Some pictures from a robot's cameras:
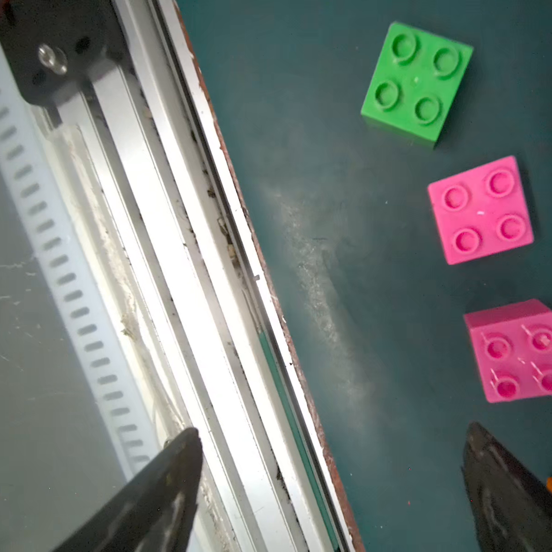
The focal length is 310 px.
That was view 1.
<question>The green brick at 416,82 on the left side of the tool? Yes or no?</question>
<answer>No</answer>
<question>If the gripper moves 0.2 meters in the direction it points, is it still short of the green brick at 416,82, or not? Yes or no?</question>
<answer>No</answer>
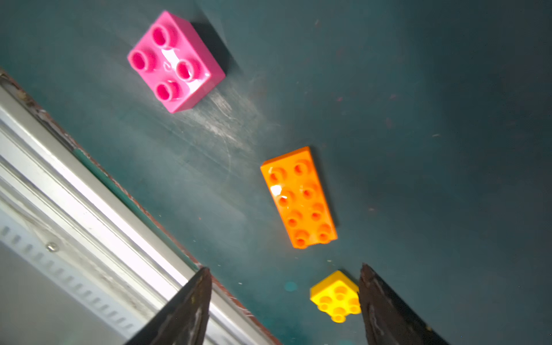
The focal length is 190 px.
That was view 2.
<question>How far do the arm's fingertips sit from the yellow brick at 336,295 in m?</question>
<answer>It measures 0.083 meters.</answer>
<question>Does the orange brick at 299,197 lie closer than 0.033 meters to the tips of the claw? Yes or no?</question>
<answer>No</answer>
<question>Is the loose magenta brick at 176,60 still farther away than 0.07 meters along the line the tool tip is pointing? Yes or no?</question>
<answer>No</answer>
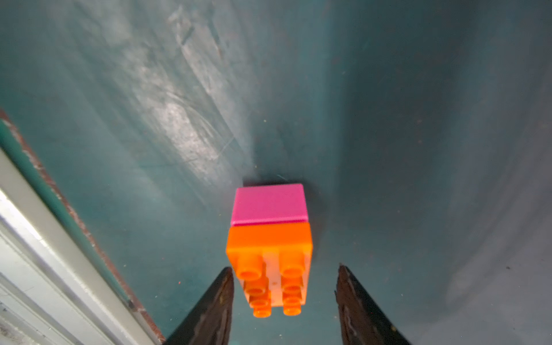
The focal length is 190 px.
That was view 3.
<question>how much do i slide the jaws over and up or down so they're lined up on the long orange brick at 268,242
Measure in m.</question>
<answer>Translate 0.008 meters to the left and 0.034 meters up.</answer>
